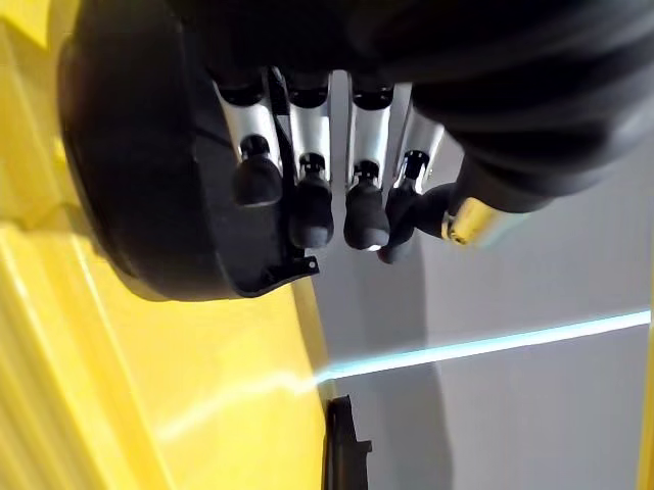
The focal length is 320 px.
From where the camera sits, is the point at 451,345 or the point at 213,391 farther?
the point at 451,345

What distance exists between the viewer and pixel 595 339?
77.3 centimetres

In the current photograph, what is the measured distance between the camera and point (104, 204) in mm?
97

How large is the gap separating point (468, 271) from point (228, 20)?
0.761m

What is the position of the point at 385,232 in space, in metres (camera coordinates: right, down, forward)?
(0.017, -0.012, 0.110)

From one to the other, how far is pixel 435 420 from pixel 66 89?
37.05 inches

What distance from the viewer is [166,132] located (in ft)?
0.295

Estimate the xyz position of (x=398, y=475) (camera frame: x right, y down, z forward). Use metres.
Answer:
(0.173, 0.585, 0.888)

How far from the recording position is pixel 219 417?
16.4 centimetres

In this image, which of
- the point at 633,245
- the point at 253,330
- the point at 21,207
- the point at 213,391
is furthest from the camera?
the point at 633,245

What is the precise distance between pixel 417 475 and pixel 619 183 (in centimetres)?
88.4

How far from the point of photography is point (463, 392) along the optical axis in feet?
2.673

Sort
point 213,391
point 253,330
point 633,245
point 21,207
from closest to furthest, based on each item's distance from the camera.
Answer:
point 21,207
point 213,391
point 253,330
point 633,245

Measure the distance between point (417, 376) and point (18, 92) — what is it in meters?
0.855

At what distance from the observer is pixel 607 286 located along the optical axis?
74.3 cm

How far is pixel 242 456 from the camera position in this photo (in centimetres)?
18.4

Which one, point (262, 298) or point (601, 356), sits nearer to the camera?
point (262, 298)

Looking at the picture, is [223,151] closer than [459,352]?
Yes

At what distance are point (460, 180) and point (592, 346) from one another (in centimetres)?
93.2

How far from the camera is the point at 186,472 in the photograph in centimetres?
12.6

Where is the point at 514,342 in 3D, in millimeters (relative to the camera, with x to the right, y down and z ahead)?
(435, 186, 774)

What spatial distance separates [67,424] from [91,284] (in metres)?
0.042

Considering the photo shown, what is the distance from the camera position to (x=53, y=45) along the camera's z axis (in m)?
0.086
